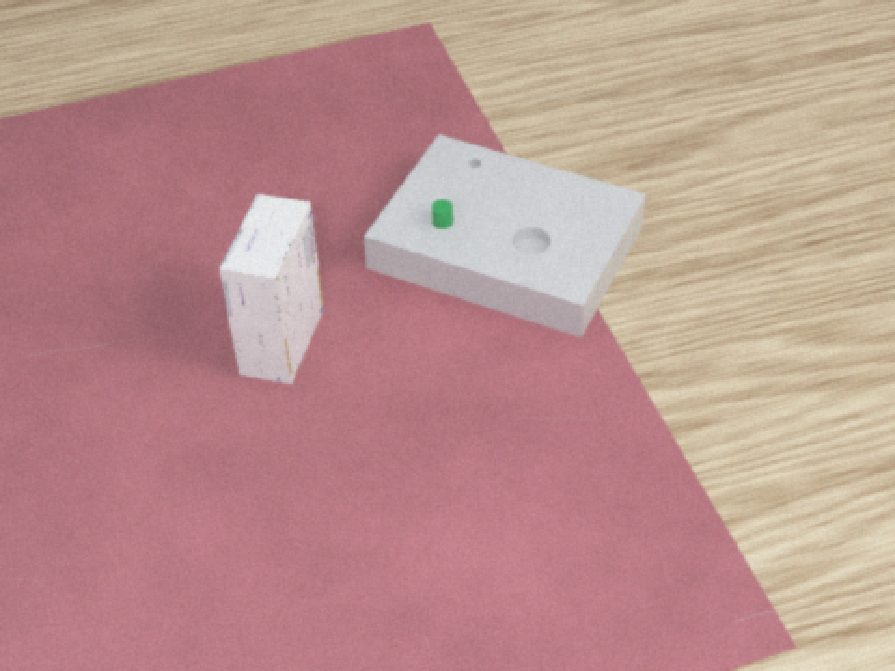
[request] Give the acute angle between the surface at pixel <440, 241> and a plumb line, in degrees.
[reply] 90
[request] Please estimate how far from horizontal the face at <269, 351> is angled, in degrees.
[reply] 90
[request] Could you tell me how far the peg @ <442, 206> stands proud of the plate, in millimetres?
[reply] 9
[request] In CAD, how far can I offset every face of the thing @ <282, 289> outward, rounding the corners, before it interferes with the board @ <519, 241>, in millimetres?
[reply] 30
